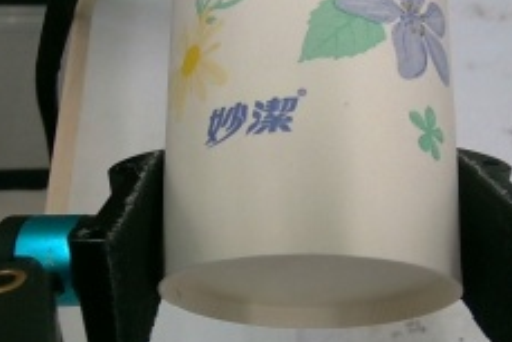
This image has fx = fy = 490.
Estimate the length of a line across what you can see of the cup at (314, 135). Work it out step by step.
True size ~ 5.3 cm
Edges: (166, 135), (454, 135)
Size in pixels = 454 - 166 = 288 px
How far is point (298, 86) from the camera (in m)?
0.078
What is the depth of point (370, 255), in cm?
7.3
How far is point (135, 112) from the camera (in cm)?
29.1
